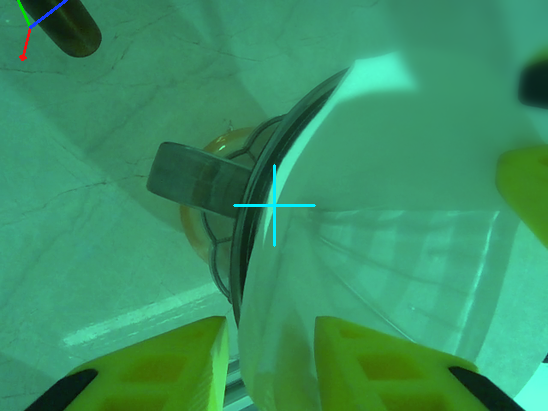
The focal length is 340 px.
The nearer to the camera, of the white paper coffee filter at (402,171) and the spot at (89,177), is the white paper coffee filter at (402,171).
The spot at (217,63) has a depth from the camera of 0.23 metres.
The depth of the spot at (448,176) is 0.11 metres.
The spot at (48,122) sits 0.19 metres from the camera.
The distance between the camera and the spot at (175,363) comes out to 0.07 metres.
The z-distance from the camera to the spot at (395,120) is 0.09 metres.
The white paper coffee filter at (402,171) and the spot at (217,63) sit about 0.16 metres from each other.
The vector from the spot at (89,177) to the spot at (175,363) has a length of 0.17 metres.
